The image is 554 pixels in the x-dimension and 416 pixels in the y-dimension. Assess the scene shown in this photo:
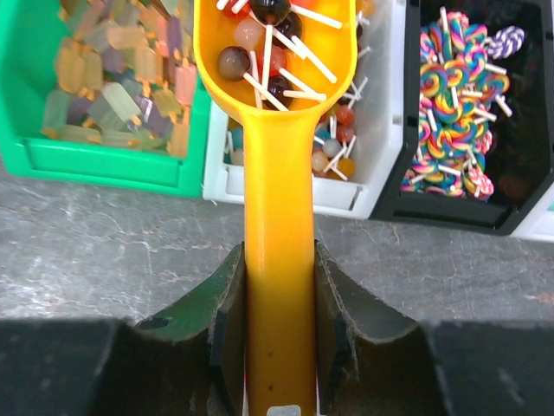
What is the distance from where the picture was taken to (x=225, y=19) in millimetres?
147

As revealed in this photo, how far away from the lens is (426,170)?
280 millimetres

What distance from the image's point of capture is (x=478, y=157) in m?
0.297

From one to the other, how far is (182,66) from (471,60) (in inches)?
9.05

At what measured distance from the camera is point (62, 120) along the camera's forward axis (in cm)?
25.1

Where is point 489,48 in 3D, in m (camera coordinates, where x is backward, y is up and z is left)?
(-0.300, 0.131, -0.174)

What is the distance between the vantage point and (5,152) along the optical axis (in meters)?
0.227

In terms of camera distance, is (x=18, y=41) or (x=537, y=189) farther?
(x=537, y=189)

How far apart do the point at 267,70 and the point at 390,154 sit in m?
0.120

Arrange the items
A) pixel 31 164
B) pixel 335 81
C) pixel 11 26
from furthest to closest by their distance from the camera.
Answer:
pixel 31 164 → pixel 11 26 → pixel 335 81

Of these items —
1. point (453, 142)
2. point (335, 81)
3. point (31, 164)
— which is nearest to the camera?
point (335, 81)

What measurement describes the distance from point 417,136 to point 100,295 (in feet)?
0.778

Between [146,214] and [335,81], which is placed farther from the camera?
[146,214]

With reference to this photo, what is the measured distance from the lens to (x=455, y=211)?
276 mm

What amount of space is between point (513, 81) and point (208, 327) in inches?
12.86

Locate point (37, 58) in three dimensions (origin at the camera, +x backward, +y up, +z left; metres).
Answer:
(-0.232, 0.092, 0.147)

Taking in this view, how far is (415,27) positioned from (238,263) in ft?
0.721

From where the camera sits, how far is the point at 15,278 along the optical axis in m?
0.253

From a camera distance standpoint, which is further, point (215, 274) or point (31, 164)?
point (31, 164)

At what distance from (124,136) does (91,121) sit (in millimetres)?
26

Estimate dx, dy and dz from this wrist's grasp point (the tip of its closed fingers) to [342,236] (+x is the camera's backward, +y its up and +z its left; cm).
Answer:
(-14.8, -0.5, -5.0)

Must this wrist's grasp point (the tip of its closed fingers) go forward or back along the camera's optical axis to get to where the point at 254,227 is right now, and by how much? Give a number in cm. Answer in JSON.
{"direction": "back", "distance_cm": 3.1}

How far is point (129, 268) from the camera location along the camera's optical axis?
0.266 metres

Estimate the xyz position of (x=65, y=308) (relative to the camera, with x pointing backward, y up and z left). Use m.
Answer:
(-0.255, -0.068, 0.143)

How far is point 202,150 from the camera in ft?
0.754

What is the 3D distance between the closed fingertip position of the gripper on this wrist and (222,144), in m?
0.102

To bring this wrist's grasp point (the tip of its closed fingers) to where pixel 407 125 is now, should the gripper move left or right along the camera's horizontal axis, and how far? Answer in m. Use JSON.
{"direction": "right", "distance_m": 0.081}
